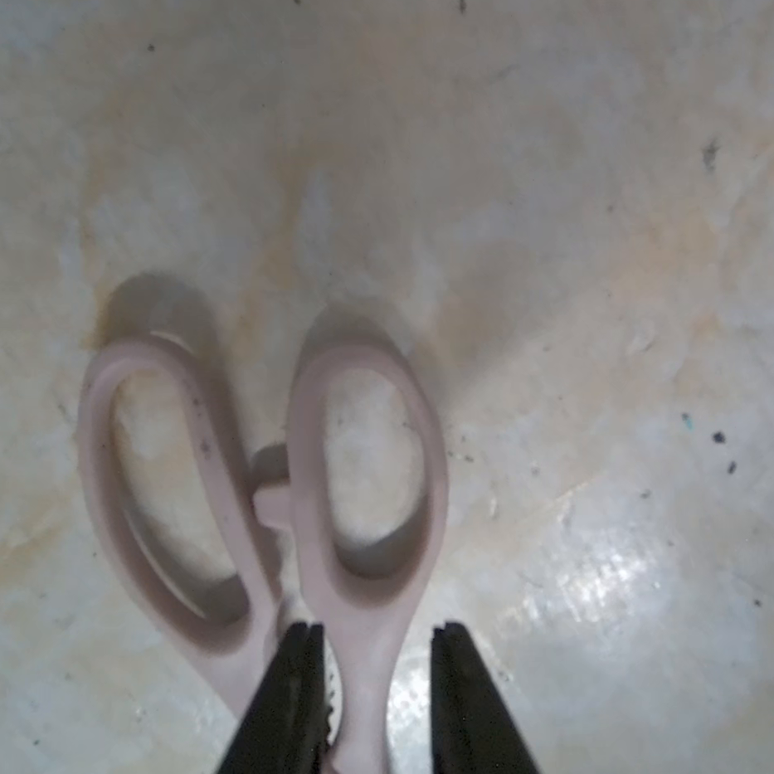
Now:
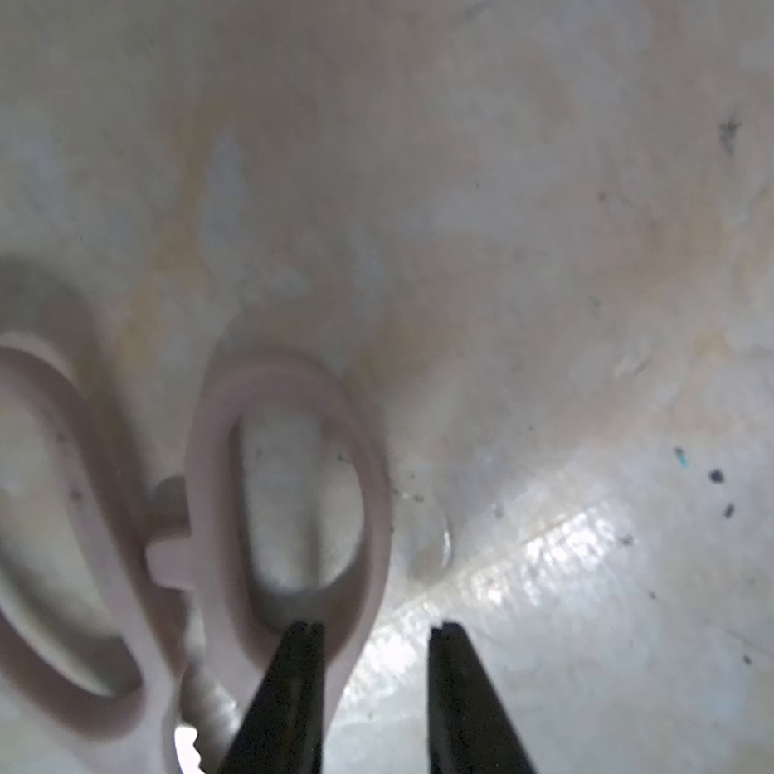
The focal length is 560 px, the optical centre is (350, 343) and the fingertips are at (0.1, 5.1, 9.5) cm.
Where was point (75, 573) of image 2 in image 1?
[197, 520]
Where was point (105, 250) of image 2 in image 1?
[225, 262]
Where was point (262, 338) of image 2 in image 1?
[343, 328]
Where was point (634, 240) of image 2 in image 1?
[637, 243]
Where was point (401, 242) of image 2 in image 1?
[451, 249]
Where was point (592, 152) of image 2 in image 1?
[600, 174]
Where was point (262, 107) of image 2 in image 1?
[344, 150]
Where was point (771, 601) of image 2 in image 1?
out of view
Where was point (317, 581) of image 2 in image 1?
[387, 529]
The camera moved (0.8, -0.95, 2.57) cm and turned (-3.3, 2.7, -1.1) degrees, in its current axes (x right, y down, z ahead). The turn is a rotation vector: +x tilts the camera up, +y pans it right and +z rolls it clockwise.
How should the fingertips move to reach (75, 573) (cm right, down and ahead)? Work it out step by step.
Match in image 1: (197, 520)
Lens distortion: small
Without the rotation = (197, 520) rotated by (3.3, -2.7, 1.1) degrees = (168, 484)
Disparity in x = 168 - 75 = 93 px
Pixels from centre = 168 - 350 = -182 px
Depth = (focal length * move right - pixels from centre * move ahead) / disparity = (560 * 0.8 - (-182) * 2.57) / 93 = (448 - (-467.74)) / 93 = 915.74 / 93 = 9.8 cm
Right of the camera ~ -4.9 cm
Down from the camera ~ 3.8 cm
Offset = (right, down, depth) - fingertips = (-4.9, 3.8, 9.8) - (0.1, 5.1, 9.5) = (-5.0, -1.3, 0.3) cm
Would the fingertips close on that exact spot? maybe
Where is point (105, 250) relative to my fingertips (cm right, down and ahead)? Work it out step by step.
Match in image 1: (225, 262)
Lens distortion: small
Without the rotation = (225, 262) rotated by (3.3, -2.7, 1.1) degrees = (197, 225)
Disparity in x = 197 - 105 = 92 px
Pixels from centre = 197 - 350 = -153 px
Depth = (focal length * move right - pixels from centre * move ahead) / disparity = (560 * 0.8 - (-153) * 2.57) / 92 = (448 - (-393.21)) / 92 = 841.21 / 92 = 9.1 cm
Right of the camera = (x - centre x) * depth / focal length = (105 - 350) * 9.1 / 560 = -4.0 cm
Down from the camera = (y - centre y) * depth / focal length = (250 - 343) * 9.1 / 560 = -1.5 cm
Offset = (right, down, depth) - fingertips = (-4.0, -1.5, 9.1) - (0.1, 5.1, 9.5) = (-4.1, -6.6, -0.4) cm
Would the fingertips close on that exact spot? no
